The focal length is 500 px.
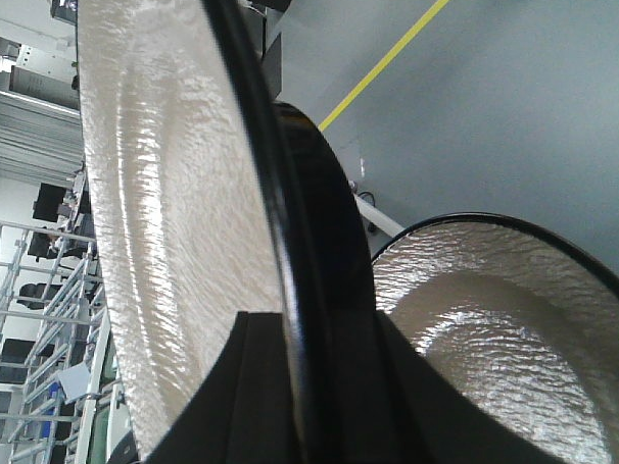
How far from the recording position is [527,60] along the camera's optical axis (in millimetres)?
1403

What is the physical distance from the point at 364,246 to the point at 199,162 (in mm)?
95

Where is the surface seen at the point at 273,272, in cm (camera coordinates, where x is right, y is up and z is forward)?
(-1.1, -1.3, 15.5)

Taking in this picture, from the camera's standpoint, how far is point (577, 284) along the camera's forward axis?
0.243 meters

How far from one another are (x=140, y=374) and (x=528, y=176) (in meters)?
1.314

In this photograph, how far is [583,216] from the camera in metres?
1.215

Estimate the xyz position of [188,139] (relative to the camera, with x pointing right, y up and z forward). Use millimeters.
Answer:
(-46, 35, 190)

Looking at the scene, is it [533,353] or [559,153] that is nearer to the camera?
[533,353]

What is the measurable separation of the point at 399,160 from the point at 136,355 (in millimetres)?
1740

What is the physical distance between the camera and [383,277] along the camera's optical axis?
0.328 m

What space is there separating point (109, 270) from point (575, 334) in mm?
226

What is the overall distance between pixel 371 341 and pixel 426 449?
0.023 meters

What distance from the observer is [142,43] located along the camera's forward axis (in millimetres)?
180

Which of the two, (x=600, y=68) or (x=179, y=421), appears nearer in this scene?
(x=179, y=421)

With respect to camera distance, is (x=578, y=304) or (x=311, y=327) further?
(x=578, y=304)

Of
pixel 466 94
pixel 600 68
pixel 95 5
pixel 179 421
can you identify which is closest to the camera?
pixel 179 421

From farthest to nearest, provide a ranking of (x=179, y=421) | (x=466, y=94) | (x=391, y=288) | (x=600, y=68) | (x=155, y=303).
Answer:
1. (x=466, y=94)
2. (x=600, y=68)
3. (x=391, y=288)
4. (x=155, y=303)
5. (x=179, y=421)

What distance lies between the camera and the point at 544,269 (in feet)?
0.836

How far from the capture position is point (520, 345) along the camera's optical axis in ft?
0.869

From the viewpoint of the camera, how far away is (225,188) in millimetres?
175

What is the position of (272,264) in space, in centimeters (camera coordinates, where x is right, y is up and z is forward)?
(-1.1, -1.0, 15.4)

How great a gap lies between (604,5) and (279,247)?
56.99 inches

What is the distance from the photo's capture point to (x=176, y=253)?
0.711 feet
